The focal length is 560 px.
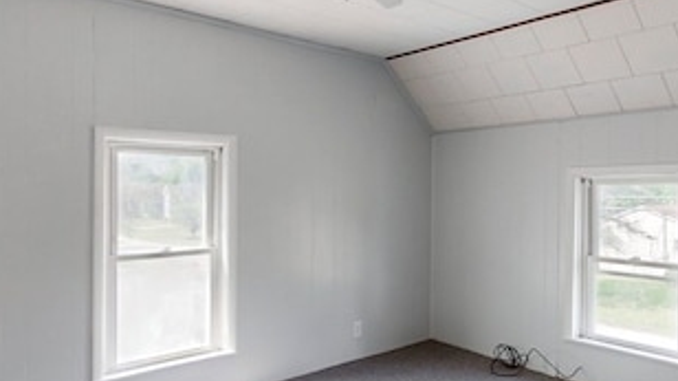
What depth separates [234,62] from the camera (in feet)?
12.1

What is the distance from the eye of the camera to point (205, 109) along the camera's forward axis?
3.58 m

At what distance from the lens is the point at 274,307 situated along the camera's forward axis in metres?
3.91

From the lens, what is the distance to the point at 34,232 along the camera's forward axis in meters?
3.01

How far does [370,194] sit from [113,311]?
2.05 meters

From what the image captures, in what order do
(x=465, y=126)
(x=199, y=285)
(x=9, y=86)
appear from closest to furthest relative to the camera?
(x=9, y=86) → (x=199, y=285) → (x=465, y=126)

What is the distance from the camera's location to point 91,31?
10.4 ft

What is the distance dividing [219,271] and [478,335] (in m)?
2.20

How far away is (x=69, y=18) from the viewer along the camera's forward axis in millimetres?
3105

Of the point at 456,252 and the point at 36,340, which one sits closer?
the point at 36,340

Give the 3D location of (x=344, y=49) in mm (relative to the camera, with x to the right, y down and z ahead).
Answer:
(57, -1056, 4209)

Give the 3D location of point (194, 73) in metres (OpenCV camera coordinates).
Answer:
(-0.88, -0.72, 3.53)

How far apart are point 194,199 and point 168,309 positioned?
2.32 feet

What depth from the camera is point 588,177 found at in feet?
12.5

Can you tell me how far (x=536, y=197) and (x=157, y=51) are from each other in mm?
2792

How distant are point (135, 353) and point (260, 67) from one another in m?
1.97

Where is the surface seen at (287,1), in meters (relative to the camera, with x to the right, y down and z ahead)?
(-0.28, -1.06, 3.18)

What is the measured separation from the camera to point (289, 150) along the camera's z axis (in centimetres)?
398

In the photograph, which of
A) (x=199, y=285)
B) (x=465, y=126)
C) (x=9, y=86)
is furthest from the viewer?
(x=465, y=126)

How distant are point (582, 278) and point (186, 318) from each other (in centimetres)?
273

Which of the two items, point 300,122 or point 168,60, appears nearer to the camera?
point 168,60

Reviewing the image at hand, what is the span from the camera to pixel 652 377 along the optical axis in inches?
134

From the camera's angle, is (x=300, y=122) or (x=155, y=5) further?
(x=300, y=122)
